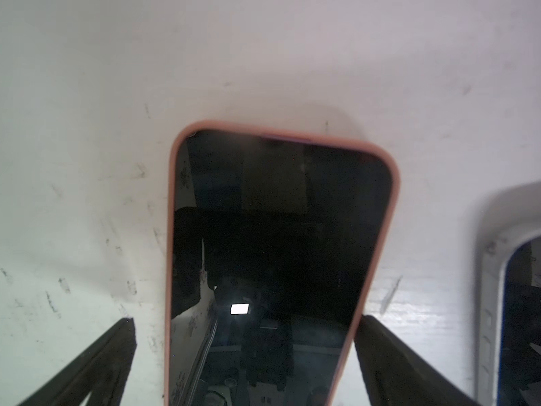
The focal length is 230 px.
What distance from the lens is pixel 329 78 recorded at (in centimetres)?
7.5

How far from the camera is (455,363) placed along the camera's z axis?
0.351 ft

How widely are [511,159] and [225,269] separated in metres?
0.10

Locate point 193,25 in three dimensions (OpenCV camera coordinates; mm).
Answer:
(-25, -54, 71)

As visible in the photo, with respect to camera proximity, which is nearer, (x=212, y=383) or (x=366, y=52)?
(x=366, y=52)

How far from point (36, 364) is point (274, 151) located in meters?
0.17

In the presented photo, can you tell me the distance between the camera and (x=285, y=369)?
98mm

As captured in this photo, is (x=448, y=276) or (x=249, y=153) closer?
(x=249, y=153)

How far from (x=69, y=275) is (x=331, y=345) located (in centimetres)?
12.0

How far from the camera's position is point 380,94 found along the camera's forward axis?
3.01 inches

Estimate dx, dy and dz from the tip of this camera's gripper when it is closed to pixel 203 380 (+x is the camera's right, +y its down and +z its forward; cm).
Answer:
(-2.0, 2.5, 0.5)

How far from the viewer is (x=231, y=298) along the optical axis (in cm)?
8.8

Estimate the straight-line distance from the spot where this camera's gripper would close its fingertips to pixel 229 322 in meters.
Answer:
0.009

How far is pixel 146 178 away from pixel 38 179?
48mm

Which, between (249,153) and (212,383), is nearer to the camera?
(249,153)

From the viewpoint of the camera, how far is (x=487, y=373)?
102 mm

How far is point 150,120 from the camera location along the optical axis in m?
0.08

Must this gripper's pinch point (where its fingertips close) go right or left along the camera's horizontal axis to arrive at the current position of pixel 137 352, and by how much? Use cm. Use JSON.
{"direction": "left", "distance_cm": 5.8}

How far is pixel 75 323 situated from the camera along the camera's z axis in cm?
10.5

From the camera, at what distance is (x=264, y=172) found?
0.07 meters

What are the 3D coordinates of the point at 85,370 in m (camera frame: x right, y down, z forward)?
(-0.054, 0.046, 0.062)

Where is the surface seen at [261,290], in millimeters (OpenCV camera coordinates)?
(-4, 31, 87)

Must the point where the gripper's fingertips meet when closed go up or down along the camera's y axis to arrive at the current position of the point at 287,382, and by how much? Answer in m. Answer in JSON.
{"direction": "down", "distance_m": 0.022}

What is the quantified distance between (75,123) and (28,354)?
0.12 metres

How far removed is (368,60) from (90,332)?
0.16 m
